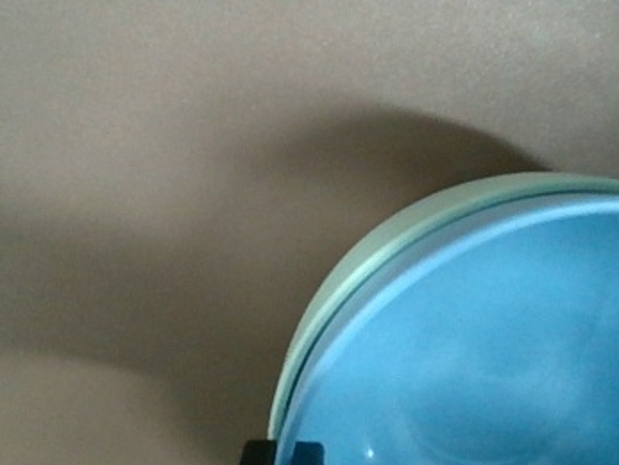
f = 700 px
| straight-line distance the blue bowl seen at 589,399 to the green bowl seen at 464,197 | 80 mm |
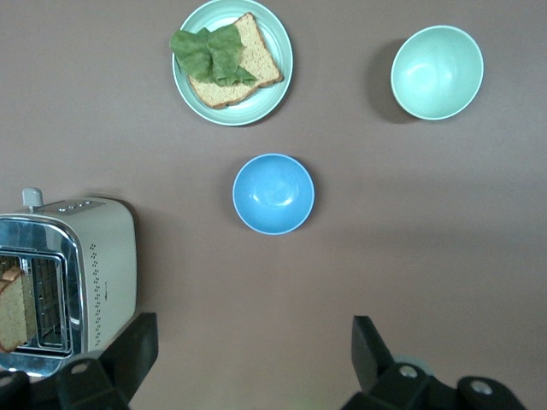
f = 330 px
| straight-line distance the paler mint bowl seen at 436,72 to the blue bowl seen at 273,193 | 334 mm |
